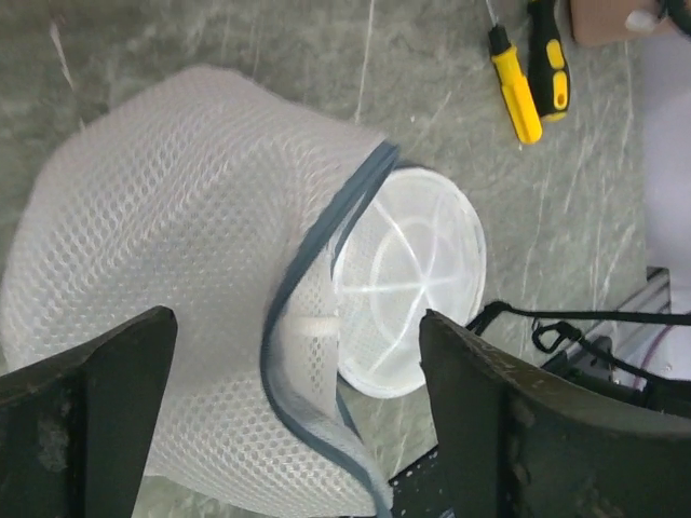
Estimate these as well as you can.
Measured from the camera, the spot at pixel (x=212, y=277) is 0.145 m away.
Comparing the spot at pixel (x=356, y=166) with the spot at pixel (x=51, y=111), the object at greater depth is the spot at pixel (x=51, y=111).
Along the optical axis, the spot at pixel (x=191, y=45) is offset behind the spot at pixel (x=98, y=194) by 0.080 m.
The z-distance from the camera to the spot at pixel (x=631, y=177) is 0.560 m.
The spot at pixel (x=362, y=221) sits 0.292 m from the camera.
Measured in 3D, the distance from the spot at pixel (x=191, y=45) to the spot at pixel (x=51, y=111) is 0.075 m.
